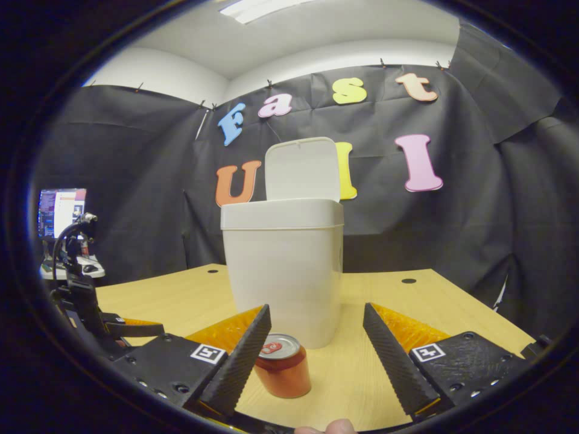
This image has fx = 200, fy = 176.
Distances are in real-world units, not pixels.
The estimated distance from point (186, 224) to point (251, 323) is 1.28 m.
The range from the camera to point (281, 81) is 1.02 m.
A straight line from point (453, 219) to point (319, 114) would be 0.87 m long.
Between point (251, 323) and point (186, 224), the more distant from the lens is point (186, 224).
The segment joining point (281, 81) and point (265, 150) has a length of 0.65 m.
From the viewpoint of this photo, point (319, 114) is 0.88 m away.
